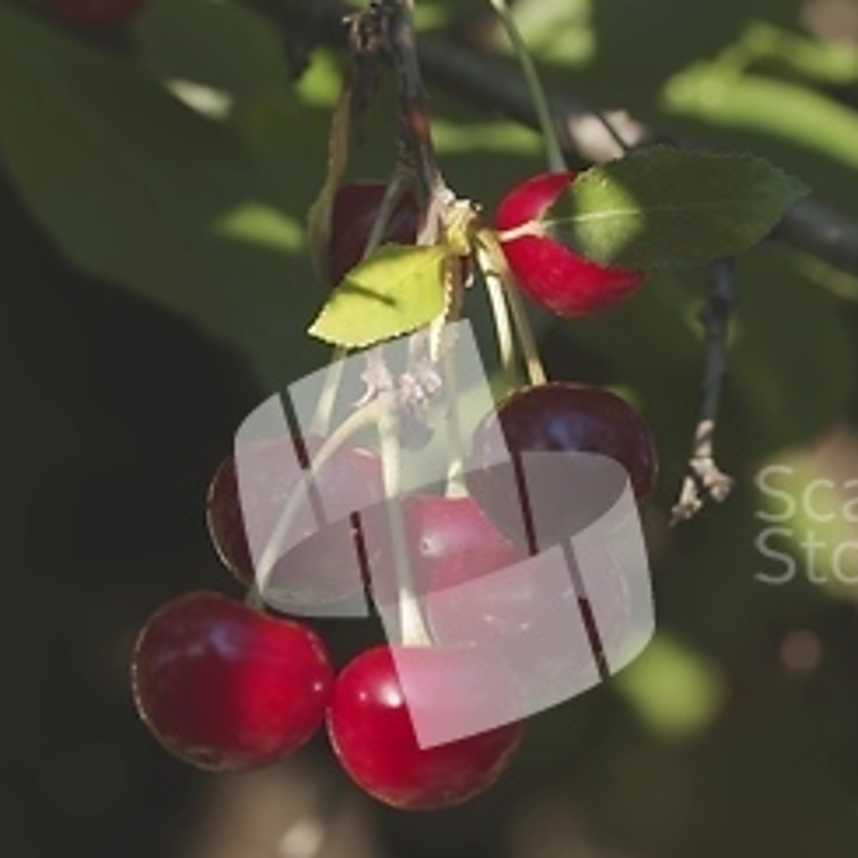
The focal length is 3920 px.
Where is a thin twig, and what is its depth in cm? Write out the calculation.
Location: (712, 386)
Edge pixels: (691, 516), (723, 260)
Size in the image = sqrt((723 - 691)^2 + (516 - 260)^2) = 258 px
Actual size: about 2.5 cm
Distance = focal length * actual size / size in the image = 3920 * 2.5 / 258 = 38.0 cm
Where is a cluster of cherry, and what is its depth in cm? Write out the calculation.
Location: (450, 544)
Edge pixels: (232, 768), (604, 271)
Size in the image = sqrt((604 - 232)^2 + (768 - 271)^2) = 621 px
Actual size: about 5.8 cm
Distance = focal length * actual size / size in the image = 3920 * 5.8 / 621 = 36.6 cm
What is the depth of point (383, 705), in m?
0.364
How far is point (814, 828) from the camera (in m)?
0.683
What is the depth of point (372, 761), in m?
0.364
